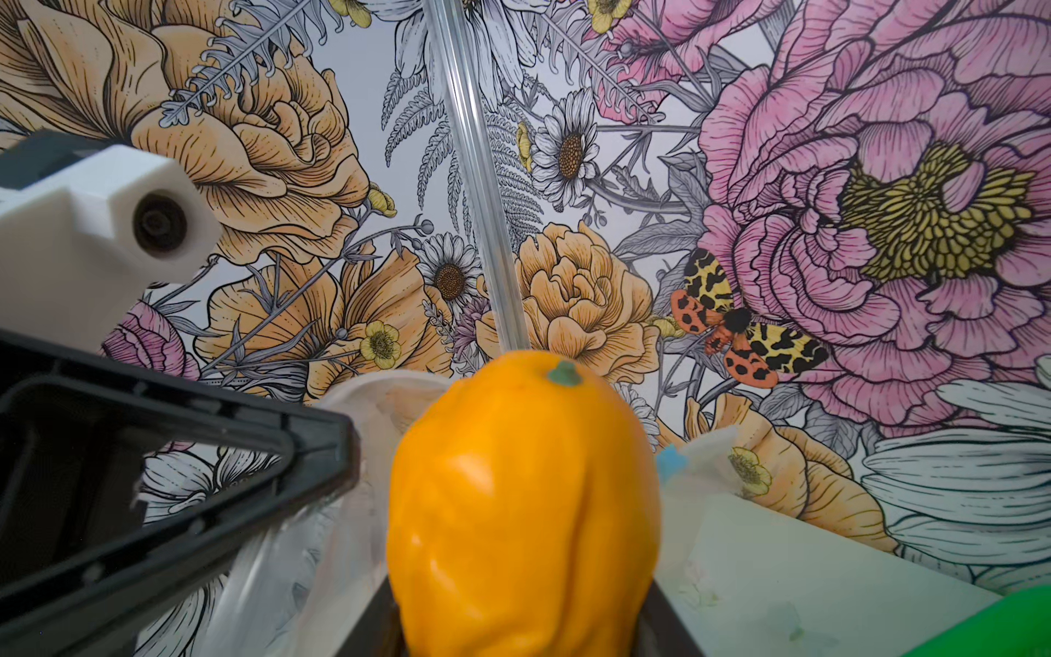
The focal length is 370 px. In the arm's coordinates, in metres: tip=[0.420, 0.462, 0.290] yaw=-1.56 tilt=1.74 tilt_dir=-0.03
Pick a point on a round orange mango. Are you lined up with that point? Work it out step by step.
Round orange mango: at (479, 475)
Where the gripper would land if lowered vertically: (518, 553)
Offset right in the image ~ 0.003 m
Offset up in the image ~ -0.023 m, after correcting for the viewing angle (in raw pixels, the point is above the landing spot)
Image right, in the arm's axes = (cos(yaw), sin(yaw)) = (cos(-1.56), sin(-1.56)) = (0.011, -1.000)
Image up, in the arm's axes = (-sin(yaw), cos(yaw)) = (1.000, 0.011)
Move = offset right * image right + offset up * image up = 0.003 * (0.011, -1.000) + (-0.023) * (1.000, 0.011) = (-0.023, -0.003) m
Target = tip + move = (0.420, 0.462) + (-0.023, -0.003) = (0.397, 0.459) m
Length of the move = sqrt((-0.023)**2 + (-0.003)**2) = 0.023 m
Lined up (within 0.02 m)? 0.023 >= 0.02, so no
